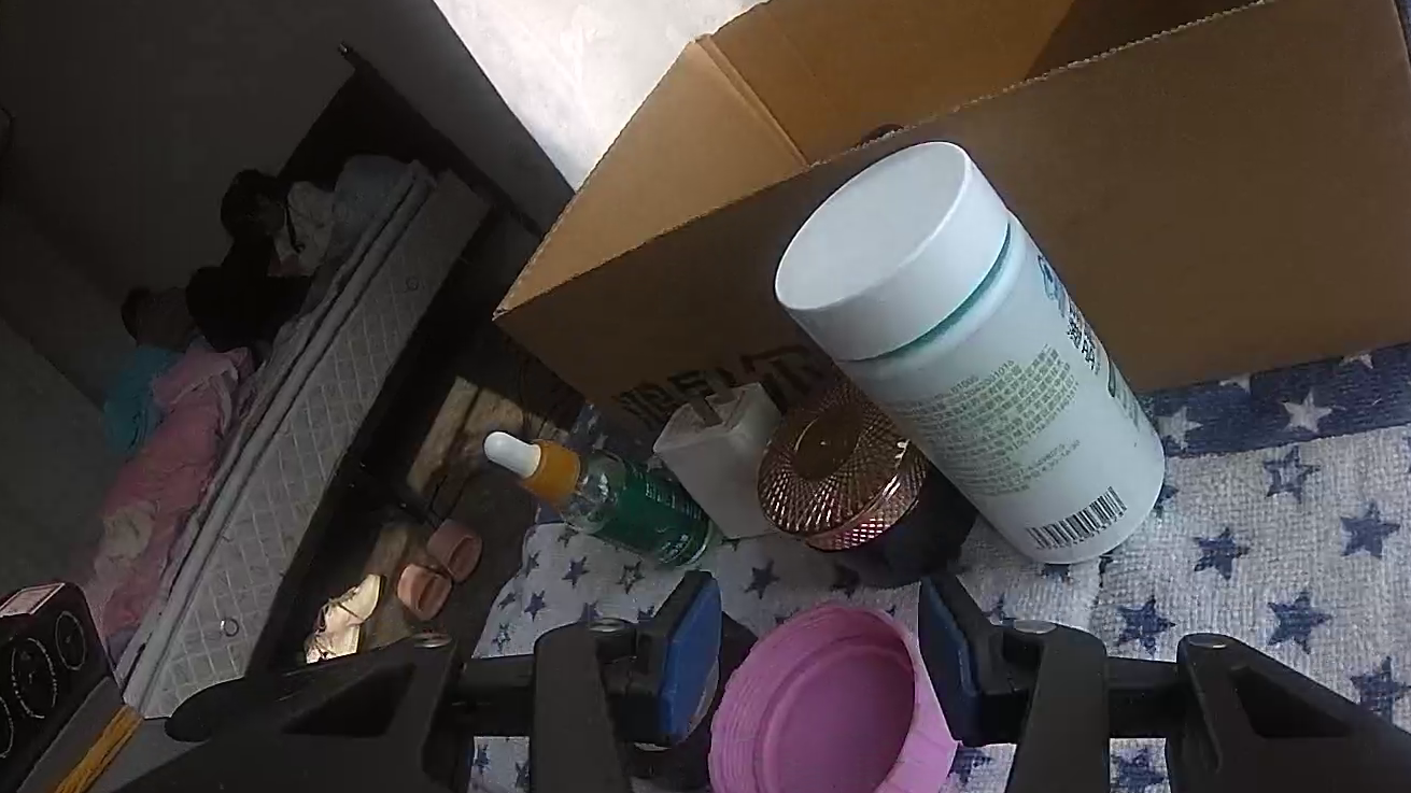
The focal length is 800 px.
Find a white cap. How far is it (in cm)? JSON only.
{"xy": [913, 235], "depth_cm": 15.1}
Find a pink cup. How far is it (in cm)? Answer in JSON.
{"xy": [829, 716], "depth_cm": 21.1}
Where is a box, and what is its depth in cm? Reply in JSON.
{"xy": [1020, 40], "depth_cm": 35.5}
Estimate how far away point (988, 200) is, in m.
0.155
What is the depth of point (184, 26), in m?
1.844
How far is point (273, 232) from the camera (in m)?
2.224
